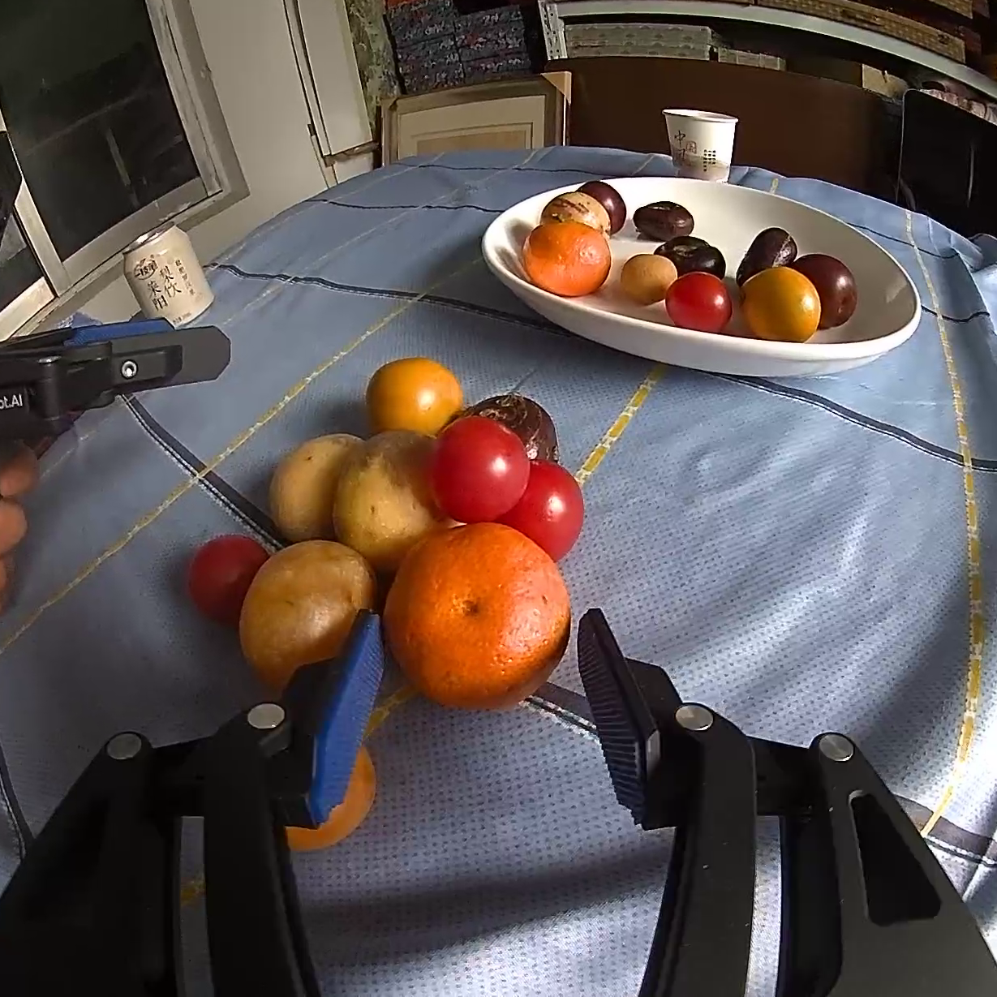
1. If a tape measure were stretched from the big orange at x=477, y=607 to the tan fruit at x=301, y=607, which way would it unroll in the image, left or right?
left
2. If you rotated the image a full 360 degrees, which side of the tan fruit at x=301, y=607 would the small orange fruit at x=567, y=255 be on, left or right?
right
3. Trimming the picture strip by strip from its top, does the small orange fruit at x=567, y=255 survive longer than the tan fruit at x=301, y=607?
no
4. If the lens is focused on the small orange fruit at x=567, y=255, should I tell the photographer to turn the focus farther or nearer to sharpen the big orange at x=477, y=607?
nearer
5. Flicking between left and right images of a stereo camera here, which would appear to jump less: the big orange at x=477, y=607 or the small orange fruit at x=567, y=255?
the small orange fruit
